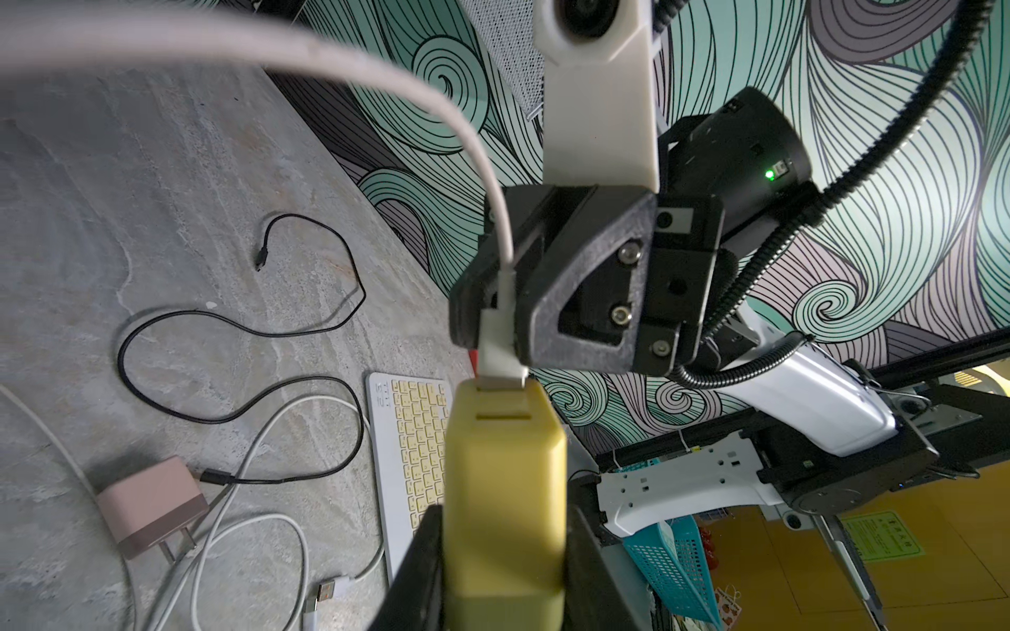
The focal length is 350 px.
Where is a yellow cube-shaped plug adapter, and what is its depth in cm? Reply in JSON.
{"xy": [503, 514], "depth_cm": 7.4}
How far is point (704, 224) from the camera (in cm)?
13.9
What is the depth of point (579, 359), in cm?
11.6
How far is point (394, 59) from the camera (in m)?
0.538
